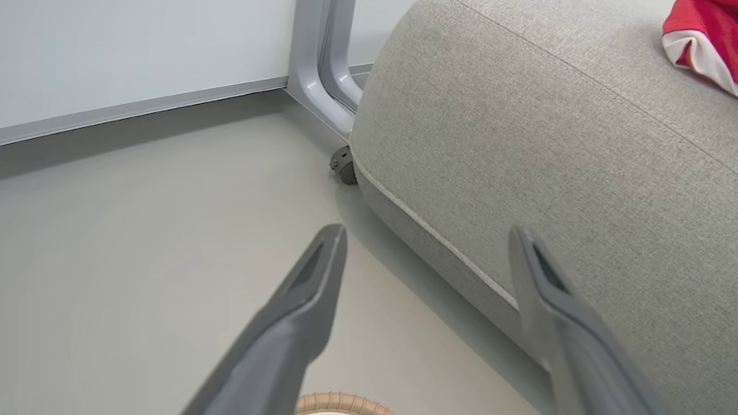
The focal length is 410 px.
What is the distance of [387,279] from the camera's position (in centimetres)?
52.9

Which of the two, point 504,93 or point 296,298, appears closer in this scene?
point 296,298

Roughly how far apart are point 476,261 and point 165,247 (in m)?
0.347

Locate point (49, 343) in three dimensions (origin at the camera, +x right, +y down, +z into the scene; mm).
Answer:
(-286, 123, 384)

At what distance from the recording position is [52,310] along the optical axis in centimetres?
40.5

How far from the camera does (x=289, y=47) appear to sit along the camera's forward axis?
2.101 ft

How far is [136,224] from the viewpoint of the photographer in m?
0.495

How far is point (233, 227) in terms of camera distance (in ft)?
1.727

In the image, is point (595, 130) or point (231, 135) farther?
point (231, 135)

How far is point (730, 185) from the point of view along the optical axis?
10.37 inches

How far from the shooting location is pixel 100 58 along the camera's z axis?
0.471 meters

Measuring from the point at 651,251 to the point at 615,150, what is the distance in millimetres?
84

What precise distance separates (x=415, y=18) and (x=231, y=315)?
0.360m

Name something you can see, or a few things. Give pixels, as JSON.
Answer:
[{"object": "caster", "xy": [342, 165]}]

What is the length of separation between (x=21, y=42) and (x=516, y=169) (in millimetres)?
481

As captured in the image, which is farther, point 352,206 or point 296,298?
point 352,206

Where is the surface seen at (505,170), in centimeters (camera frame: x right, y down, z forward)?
(12.3, -3.3, 35.5)

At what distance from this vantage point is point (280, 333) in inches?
3.01
